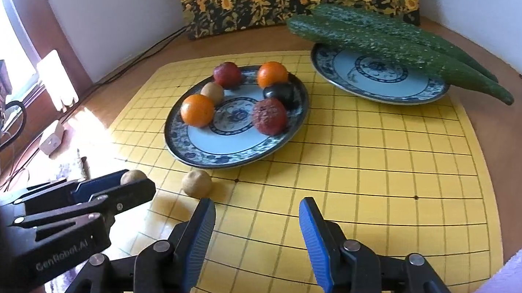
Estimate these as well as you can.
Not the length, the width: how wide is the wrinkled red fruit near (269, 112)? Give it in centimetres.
About 2.8 centimetres across.
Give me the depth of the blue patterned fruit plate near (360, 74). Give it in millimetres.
Roughly 229 millimetres from the viewpoint.
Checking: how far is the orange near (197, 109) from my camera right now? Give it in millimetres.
It's roughly 207 millimetres from the lens.
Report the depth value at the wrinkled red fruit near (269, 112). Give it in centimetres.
17.9 centimetres from the camera.
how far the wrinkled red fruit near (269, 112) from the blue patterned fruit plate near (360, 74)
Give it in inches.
I'd say 5.2 inches.
